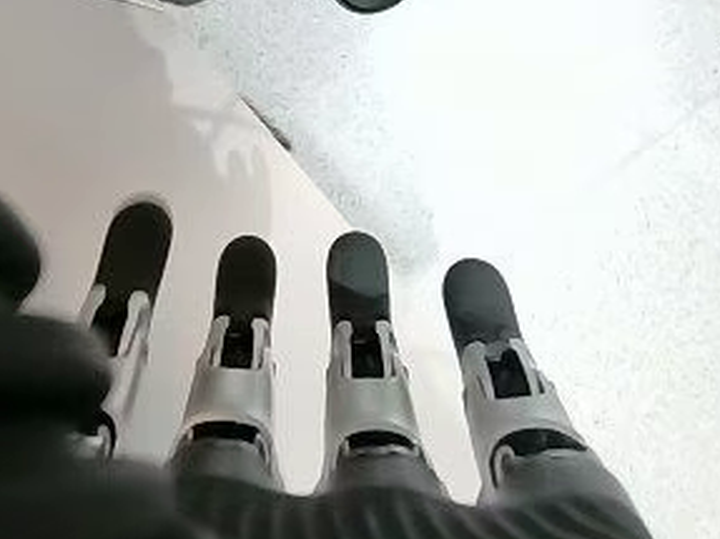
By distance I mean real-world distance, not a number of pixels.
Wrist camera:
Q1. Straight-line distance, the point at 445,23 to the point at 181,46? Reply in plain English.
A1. 20.8 centimeters

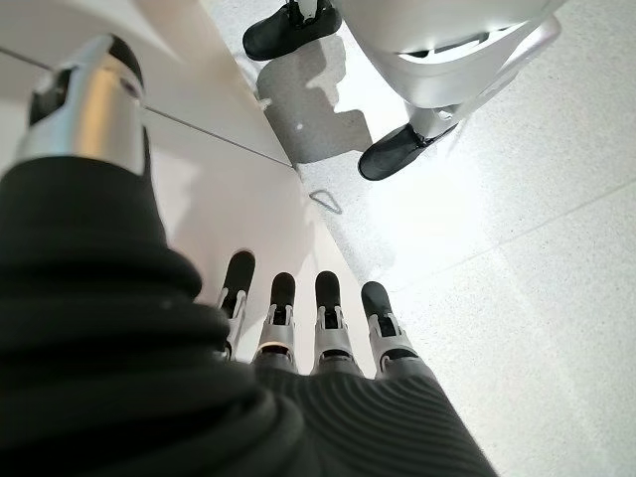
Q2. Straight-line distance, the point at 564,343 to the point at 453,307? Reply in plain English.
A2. 18.5 centimeters

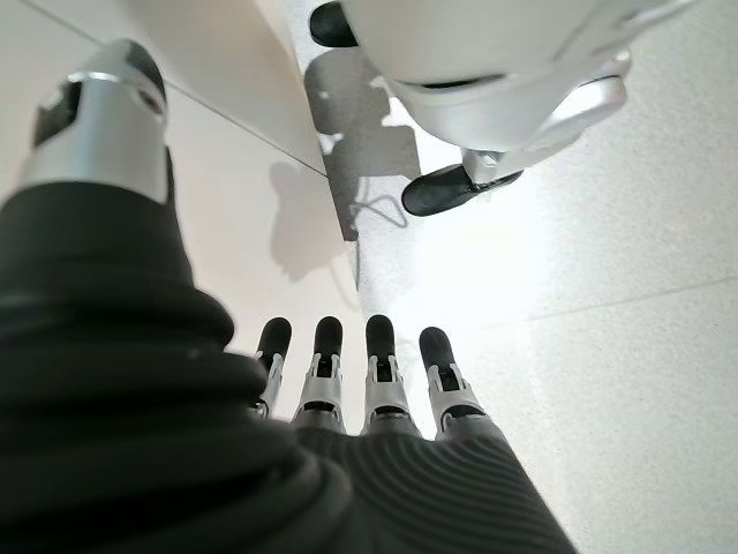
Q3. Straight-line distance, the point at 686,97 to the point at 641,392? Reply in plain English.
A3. 41.1 centimeters

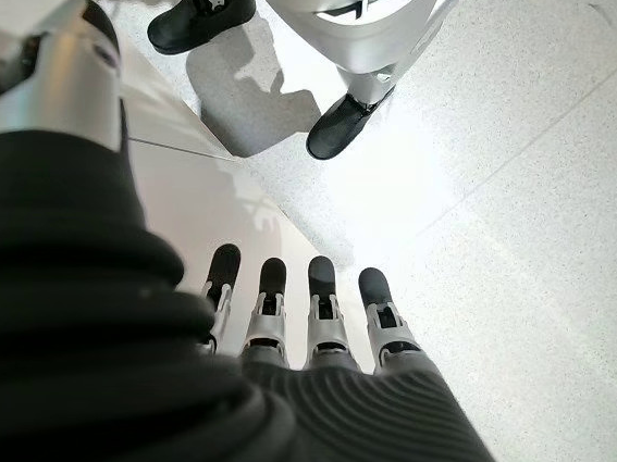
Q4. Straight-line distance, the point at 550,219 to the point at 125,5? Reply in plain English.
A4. 75.2 centimeters

